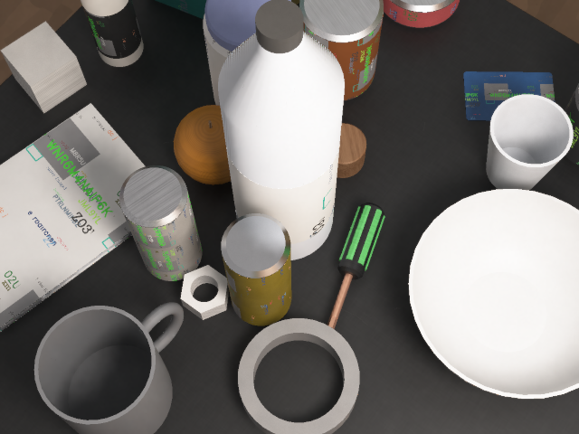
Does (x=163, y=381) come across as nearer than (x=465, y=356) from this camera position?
Yes

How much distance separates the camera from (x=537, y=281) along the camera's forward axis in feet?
2.784

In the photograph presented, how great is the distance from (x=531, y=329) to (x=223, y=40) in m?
0.361

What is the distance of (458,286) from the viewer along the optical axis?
846mm

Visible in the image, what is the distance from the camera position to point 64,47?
894 millimetres

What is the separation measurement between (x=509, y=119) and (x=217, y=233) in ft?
0.927

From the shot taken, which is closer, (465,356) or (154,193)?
(154,193)

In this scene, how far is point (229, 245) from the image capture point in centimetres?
72.6

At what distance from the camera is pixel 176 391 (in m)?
0.818

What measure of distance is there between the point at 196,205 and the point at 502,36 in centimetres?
34.8

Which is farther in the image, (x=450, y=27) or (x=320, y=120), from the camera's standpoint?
(x=450, y=27)

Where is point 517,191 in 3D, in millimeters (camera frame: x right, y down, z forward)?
(194, -22, 818)

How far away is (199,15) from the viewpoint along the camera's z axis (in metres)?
0.961

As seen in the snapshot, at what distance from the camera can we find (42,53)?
891mm

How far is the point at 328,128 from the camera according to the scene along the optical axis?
0.664 meters

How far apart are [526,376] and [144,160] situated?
396mm

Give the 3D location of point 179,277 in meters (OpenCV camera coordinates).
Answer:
(-0.097, 0.053, 0.845)
